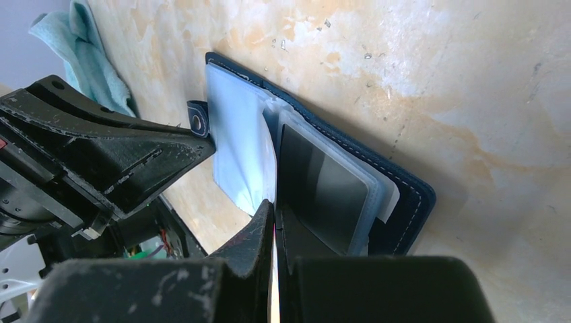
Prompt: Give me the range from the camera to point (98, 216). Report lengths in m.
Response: That's 0.197 m.

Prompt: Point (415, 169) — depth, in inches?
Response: The depth is 4.1 in.

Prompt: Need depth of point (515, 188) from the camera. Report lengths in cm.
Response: Estimated at 8.1 cm.

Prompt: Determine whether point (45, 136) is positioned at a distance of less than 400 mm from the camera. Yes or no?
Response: yes

